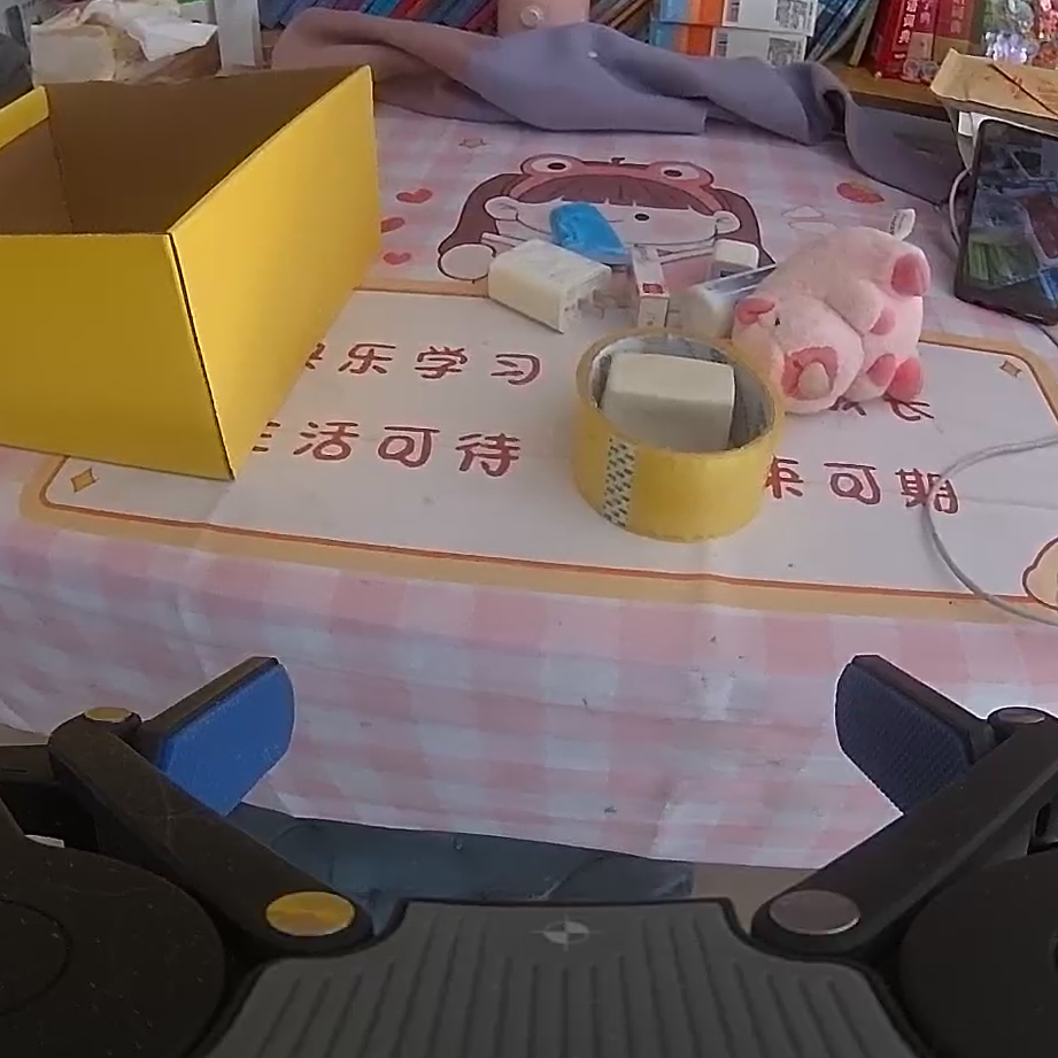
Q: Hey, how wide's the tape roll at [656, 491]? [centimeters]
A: 7.7 cm
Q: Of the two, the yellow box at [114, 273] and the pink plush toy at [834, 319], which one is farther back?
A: The pink plush toy
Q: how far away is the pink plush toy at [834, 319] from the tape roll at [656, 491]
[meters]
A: 0.126 m
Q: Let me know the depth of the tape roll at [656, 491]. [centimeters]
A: 32.6 cm
